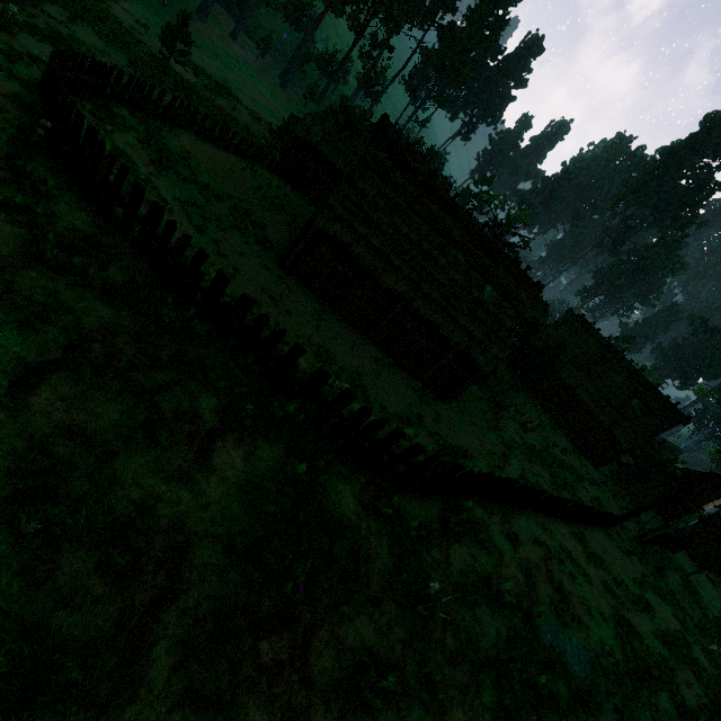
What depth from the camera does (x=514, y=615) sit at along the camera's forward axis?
8.81 meters

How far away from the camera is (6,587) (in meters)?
3.17

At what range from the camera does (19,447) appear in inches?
147

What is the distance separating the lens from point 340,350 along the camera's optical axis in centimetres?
1669

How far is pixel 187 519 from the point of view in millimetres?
4453

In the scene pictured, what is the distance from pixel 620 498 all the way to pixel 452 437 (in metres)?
17.2

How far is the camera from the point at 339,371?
1542 centimetres

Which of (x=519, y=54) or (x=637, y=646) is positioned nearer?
(x=637, y=646)

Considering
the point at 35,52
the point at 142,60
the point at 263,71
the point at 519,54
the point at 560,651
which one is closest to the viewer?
the point at 560,651

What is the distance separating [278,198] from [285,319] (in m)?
11.7

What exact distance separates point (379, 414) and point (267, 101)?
1518 inches

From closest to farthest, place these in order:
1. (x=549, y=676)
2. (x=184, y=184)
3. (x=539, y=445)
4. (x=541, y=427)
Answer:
(x=549, y=676) → (x=184, y=184) → (x=539, y=445) → (x=541, y=427)

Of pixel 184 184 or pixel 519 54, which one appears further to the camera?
pixel 519 54

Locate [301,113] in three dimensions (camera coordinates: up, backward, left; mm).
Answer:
(34297, -50000, 8203)

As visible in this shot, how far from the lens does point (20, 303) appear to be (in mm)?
4609

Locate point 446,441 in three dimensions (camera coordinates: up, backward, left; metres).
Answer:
(-3.71, -16.62, -3.97)

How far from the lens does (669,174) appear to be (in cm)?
6988

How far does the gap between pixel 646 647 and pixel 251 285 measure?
64.7ft

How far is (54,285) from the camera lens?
5.15 meters

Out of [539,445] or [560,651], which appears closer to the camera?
[560,651]

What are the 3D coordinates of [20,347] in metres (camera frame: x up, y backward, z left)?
(0.15, -4.25, 4.01)

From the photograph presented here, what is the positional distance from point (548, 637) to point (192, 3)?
185 feet

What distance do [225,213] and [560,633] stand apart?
69.0 feet
